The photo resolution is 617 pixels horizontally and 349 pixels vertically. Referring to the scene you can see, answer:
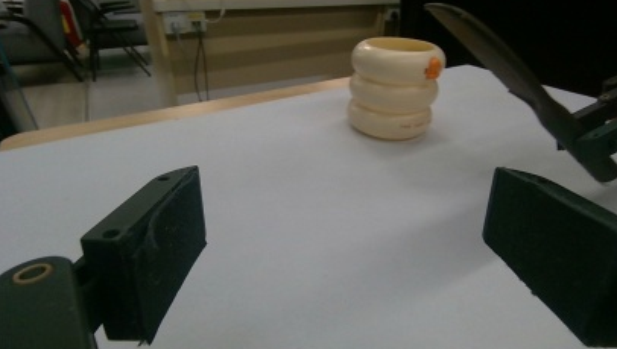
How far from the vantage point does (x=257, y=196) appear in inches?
11.53

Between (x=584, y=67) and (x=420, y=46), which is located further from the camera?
(x=584, y=67)

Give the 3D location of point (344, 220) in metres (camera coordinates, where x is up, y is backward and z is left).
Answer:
(-0.038, -0.267, -0.029)

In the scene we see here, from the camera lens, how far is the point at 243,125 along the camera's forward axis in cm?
42.2

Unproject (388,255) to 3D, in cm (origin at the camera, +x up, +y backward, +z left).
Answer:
(-5.9, -23.6, -5.7)

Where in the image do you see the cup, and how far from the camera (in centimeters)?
[397, 87], 35.2 centimeters

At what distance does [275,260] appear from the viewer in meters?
0.230

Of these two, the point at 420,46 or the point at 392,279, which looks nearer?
the point at 392,279

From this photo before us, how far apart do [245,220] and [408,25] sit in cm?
153.6

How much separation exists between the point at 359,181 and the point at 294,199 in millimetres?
68

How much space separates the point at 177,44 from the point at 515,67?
1.505 meters

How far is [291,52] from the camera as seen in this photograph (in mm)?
1711

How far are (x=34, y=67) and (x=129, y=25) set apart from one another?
1085 mm

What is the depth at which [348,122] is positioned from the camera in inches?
17.10

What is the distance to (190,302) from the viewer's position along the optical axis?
7.86 inches

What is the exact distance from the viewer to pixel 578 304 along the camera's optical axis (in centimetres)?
7.2

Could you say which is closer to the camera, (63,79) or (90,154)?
(90,154)

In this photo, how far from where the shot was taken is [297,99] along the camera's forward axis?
0.501 m
